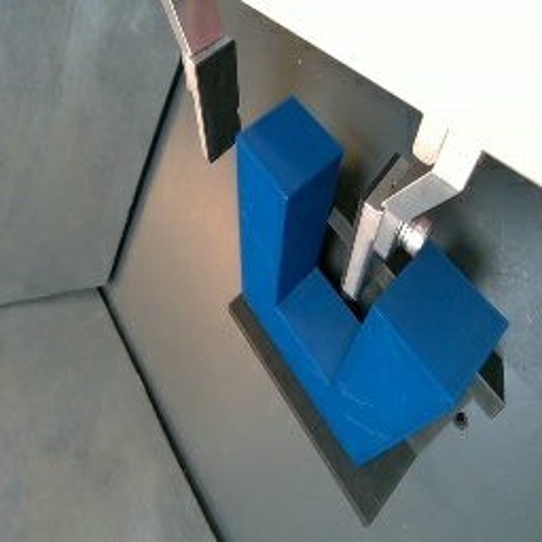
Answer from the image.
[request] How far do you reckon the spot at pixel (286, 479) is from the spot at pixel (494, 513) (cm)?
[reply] about 12.6 centimeters
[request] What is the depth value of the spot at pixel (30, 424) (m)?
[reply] about 0.313 meters
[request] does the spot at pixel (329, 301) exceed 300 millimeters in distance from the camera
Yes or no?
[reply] no
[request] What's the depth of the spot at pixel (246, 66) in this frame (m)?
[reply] about 0.237 meters
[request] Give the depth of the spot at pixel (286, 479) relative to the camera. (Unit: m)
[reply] about 0.239 meters
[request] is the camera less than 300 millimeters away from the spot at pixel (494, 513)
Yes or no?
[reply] yes
